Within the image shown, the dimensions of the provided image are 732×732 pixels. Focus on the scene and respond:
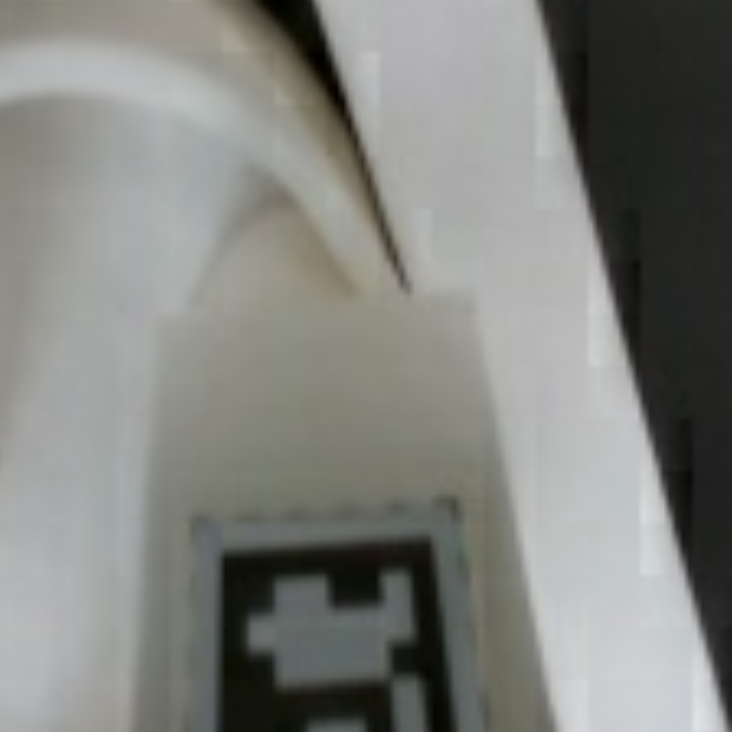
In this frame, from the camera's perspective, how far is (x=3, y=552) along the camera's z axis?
14.0cm

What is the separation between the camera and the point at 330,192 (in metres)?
0.116

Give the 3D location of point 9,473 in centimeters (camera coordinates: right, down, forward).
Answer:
(-4.8, 0.8, 13.7)

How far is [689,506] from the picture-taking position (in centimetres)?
17.8

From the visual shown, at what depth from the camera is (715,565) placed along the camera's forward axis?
0.599 ft

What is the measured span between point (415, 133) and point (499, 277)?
0.60 inches

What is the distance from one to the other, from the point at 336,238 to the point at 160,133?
0.026 meters

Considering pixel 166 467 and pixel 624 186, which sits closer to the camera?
pixel 166 467

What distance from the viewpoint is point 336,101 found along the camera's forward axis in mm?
131

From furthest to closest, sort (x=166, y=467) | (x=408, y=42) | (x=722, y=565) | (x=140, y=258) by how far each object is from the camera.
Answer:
(x=722, y=565)
(x=140, y=258)
(x=408, y=42)
(x=166, y=467)

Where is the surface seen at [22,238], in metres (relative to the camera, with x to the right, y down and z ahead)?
(-0.044, -0.009, 0.129)

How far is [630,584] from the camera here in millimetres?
140

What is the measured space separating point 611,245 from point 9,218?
88 millimetres

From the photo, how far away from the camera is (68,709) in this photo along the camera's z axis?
14.8 centimetres

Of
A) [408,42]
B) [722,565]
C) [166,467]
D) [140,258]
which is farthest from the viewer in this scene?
[722,565]

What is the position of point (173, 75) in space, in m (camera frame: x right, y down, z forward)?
(-0.020, -0.017, 0.108)

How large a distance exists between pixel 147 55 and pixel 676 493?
0.347ft

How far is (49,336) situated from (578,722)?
78 millimetres

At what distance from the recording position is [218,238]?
134 millimetres

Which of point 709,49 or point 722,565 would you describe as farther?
point 722,565

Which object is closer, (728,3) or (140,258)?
(140,258)

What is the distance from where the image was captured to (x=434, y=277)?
0.120 metres

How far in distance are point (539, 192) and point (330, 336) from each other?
38mm
